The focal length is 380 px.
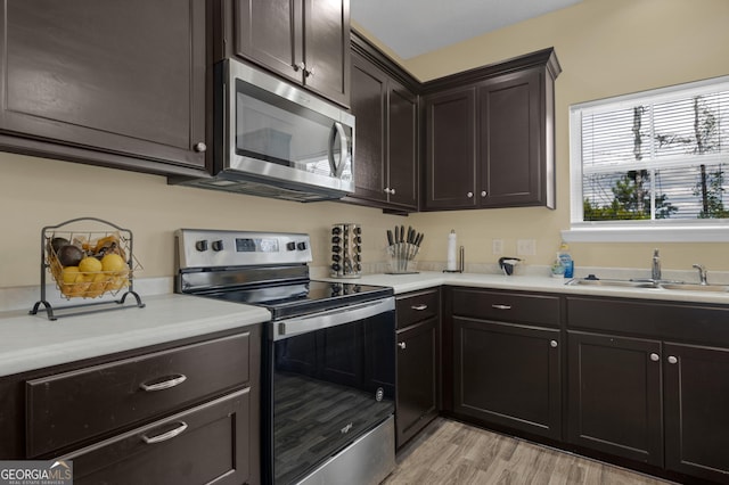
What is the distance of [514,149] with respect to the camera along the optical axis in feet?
8.25

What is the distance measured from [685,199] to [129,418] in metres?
2.99

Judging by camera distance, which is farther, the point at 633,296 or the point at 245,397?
the point at 633,296

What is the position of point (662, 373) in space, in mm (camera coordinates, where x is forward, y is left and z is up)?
(1782, -1411, -623)

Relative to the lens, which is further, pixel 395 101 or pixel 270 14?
pixel 395 101

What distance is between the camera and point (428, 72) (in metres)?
3.28

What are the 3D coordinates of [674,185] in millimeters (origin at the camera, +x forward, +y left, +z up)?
(2355, -1943, 360)

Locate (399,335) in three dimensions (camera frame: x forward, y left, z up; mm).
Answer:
(2004, -185, -494)

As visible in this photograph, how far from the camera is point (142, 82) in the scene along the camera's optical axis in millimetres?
1239

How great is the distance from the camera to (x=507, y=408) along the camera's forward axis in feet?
7.18

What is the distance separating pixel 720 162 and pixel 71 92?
3181 mm

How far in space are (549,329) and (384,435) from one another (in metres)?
1.05

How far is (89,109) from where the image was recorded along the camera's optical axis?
112 centimetres

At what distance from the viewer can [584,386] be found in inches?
77.5

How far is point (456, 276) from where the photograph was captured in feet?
8.79

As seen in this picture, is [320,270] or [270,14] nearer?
[270,14]

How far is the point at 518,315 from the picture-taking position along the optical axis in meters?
2.15

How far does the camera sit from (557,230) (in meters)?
2.64

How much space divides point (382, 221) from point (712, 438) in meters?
2.21

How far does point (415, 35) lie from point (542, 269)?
2.06 meters

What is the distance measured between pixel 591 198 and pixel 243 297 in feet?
7.83

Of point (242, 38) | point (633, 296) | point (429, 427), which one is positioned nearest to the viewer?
point (242, 38)

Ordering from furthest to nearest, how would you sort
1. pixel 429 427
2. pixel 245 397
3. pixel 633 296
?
1. pixel 429 427
2. pixel 633 296
3. pixel 245 397
